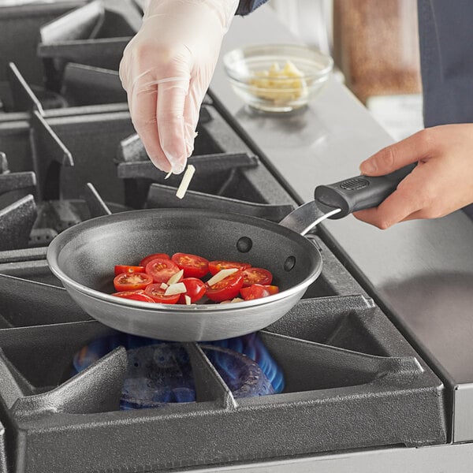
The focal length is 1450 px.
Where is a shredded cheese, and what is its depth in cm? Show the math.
Pixel: (185, 181)
Endpoints: (179, 198), (191, 165)
Size in pixels = √((191 − 179)² + (198 − 165)²) = 35 px
Physical size ≈ 2.7 cm
Distance from the camera = focal length × physical size / size in pixels = 1450 × 2.7 / 35 = 111.9 cm
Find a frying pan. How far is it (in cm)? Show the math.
Pixel: (210, 243)
Endpoints: (65, 287), (409, 170)
Size in pixels = √((409 − 65)² + (287 − 170)²) = 363 px
Physical size ≈ 27.2 cm
Distance from the camera = focal length × physical size / size in pixels = 1450 × 27.2 / 363 = 108.7 cm
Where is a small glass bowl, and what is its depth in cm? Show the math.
Pixel: (277, 75)
Endpoints: (227, 75), (329, 75)
Size in pixels = 329 − 227 = 102 px
Physical size ≈ 10.4 cm
Distance from the camera = focal length × physical size / size in pixels = 1450 × 10.4 / 102 = 147.8 cm
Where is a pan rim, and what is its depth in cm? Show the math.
Pixel: (174, 307)
Endpoints: (46, 258), (321, 270)
Size in pixels = √((321 − 46)² + (270 − 258)²) = 275 px
Physical size ≈ 18.7 cm
Distance from the camera = focal length × physical size / size in pixels = 1450 × 18.7 / 275 = 98.6 cm
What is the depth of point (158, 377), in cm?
100.7
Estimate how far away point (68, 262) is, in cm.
104.5
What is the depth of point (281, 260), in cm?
109.3
